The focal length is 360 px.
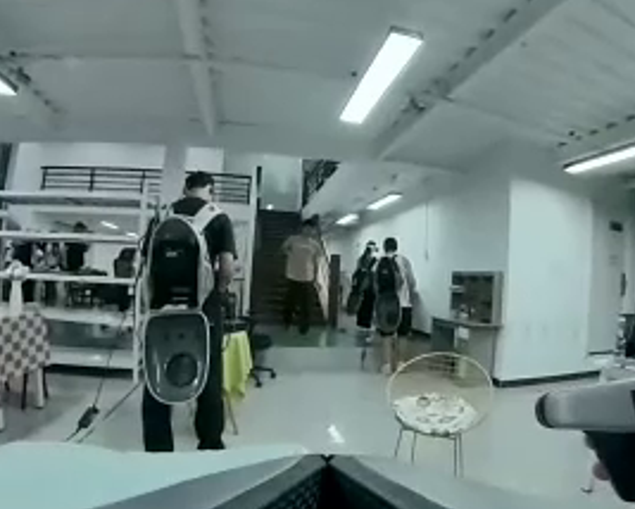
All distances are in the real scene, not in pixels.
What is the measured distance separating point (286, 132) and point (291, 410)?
314.1 cm

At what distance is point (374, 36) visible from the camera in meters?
2.43

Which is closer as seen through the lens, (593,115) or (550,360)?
(593,115)

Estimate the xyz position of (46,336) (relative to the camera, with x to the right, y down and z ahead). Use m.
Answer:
(-2.155, 0.621, 2.426)

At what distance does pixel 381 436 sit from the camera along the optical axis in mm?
2428

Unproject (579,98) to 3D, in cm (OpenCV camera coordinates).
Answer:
(240.1, -148.6, 274.6)

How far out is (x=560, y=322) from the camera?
3.85 meters

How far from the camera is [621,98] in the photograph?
8.420ft

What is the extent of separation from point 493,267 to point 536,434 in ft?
6.74

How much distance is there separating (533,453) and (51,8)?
4.64 m

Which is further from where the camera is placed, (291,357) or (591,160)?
(291,357)

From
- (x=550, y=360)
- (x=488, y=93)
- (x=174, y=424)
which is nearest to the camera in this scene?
(x=174, y=424)

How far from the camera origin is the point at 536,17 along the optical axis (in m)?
1.75

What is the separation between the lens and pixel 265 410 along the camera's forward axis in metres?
2.86

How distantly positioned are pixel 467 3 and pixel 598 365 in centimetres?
469.3

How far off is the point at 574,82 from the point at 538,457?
9.873 ft

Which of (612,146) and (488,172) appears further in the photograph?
(488,172)

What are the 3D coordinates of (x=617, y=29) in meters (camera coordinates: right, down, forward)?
(2.023, -1.585, 1.799)

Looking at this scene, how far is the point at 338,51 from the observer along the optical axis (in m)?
2.63

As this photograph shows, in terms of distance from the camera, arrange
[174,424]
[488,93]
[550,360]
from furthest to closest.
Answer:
[550,360], [488,93], [174,424]

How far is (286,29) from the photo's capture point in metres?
2.42

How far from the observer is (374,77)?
2.24 m

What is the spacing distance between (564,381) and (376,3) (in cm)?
451.4
